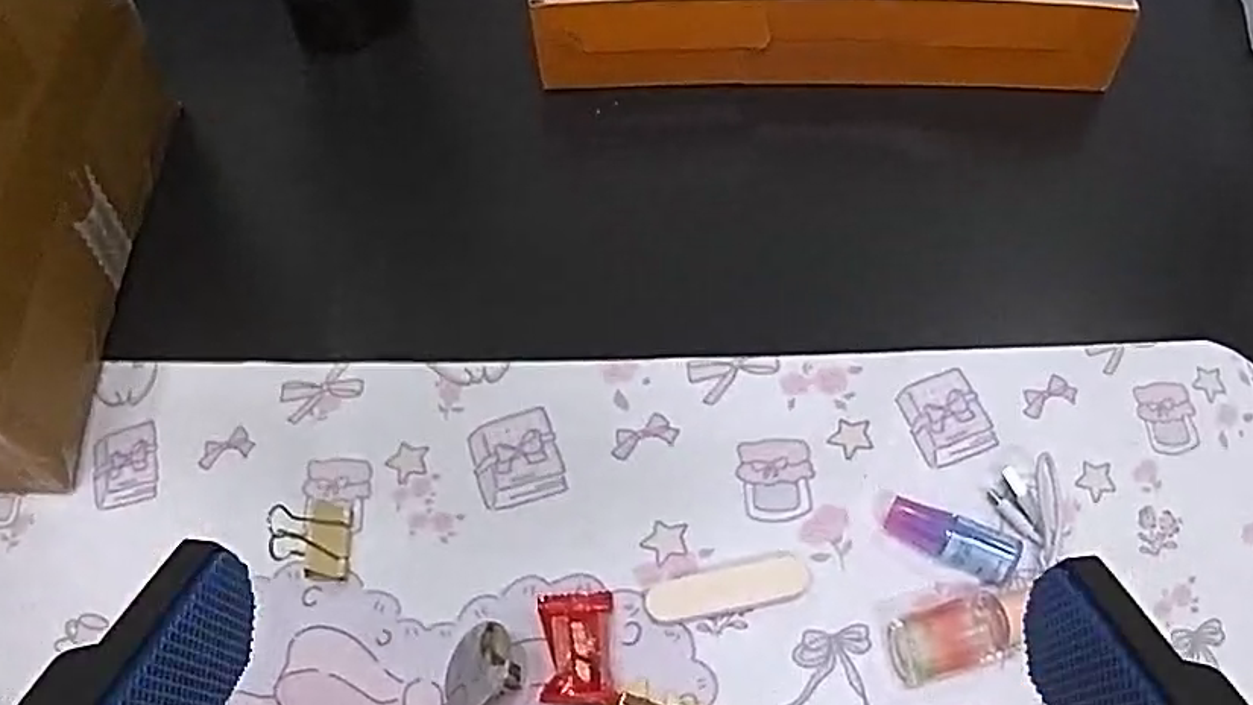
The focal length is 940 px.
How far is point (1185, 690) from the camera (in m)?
0.078
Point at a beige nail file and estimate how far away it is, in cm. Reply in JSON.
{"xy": [746, 585], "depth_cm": 34.5}
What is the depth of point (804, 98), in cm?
50.8
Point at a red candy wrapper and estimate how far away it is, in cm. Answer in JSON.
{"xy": [576, 619], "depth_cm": 34.0}
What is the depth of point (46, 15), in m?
0.376
